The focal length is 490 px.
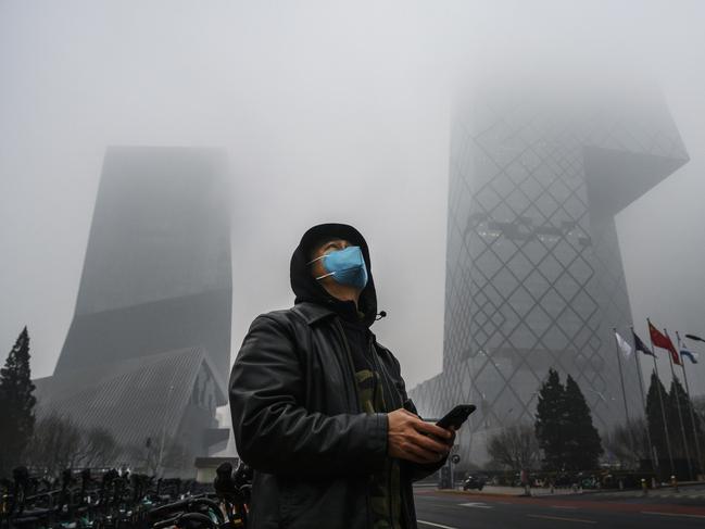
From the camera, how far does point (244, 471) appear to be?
4.40 m

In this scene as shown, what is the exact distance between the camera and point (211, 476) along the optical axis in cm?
3841

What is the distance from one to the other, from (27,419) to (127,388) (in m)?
31.0

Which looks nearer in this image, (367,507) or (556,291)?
(367,507)

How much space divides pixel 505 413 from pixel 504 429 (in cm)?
1456

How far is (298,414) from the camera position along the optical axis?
47.8 inches

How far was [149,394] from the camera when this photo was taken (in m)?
69.4

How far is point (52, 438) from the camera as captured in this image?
4022 centimetres

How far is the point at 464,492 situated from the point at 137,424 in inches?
1935

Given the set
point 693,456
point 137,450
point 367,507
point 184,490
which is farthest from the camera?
point 137,450

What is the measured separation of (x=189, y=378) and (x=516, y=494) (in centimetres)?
5783

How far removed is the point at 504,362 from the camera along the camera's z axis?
227 ft

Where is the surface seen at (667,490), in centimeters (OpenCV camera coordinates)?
(1463, 1049, 2262)

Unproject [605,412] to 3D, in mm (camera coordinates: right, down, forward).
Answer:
(34580, 20184, 66562)

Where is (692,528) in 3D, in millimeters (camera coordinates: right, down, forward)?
(5910, 4588, 8469)

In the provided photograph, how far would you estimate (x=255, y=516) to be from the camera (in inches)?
48.9

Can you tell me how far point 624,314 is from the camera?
259 ft

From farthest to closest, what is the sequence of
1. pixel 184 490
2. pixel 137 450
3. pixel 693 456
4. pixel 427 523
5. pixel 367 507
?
pixel 137 450, pixel 693 456, pixel 184 490, pixel 427 523, pixel 367 507

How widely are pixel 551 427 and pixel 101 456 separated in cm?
4282

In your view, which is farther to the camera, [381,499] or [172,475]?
[172,475]

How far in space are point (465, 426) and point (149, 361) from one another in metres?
50.3

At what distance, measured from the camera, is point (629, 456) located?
150 feet

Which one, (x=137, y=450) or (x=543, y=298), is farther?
(x=543, y=298)
